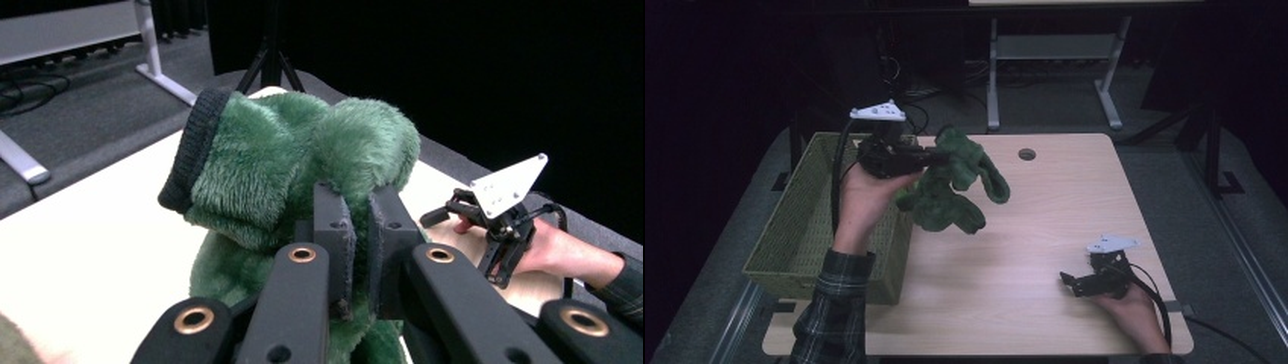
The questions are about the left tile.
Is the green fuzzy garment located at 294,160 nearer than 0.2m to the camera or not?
yes
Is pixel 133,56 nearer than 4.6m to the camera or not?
yes
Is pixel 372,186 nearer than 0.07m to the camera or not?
no
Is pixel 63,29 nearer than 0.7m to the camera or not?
no
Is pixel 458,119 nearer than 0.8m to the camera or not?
no
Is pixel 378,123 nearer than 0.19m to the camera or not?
yes
